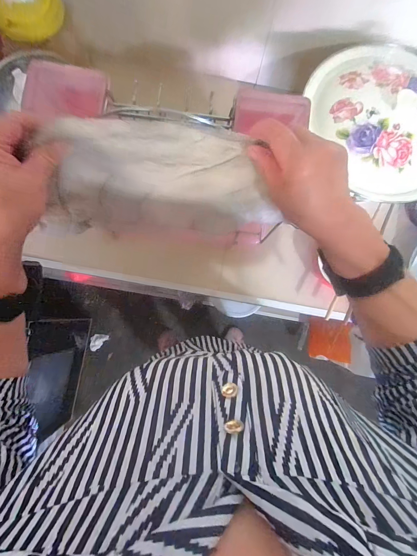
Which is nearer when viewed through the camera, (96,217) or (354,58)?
(96,217)

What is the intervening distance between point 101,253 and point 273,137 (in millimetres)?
451

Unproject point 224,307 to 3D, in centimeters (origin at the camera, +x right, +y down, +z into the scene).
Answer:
(5.7, 10.2, 99.6)

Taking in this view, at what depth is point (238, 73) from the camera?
61.8 cm

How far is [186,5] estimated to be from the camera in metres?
0.51

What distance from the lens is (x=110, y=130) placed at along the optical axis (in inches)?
11.09

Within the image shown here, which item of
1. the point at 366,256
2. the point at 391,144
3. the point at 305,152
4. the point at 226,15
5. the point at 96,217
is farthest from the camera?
the point at 226,15

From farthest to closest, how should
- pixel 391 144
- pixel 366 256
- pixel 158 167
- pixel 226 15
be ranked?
1. pixel 226 15
2. pixel 391 144
3. pixel 158 167
4. pixel 366 256

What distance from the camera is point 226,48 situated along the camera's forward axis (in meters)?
0.57

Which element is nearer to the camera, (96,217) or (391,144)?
(96,217)

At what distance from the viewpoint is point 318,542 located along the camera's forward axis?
11.7cm

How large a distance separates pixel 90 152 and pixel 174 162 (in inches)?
3.37

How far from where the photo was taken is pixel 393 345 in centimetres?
29.2

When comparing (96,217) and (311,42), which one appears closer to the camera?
(96,217)

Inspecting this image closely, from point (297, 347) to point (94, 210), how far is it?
1203 mm

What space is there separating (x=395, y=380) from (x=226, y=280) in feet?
1.18

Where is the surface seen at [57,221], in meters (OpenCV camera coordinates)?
(-0.193, -0.072, 0.364)

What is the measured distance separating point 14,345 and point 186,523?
0.26 m

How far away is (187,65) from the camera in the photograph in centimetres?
61.2

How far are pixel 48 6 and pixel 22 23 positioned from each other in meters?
0.05

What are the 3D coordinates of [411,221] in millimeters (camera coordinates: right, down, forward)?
(433, -121, 607)

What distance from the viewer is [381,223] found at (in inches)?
22.06

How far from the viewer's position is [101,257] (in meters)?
0.61
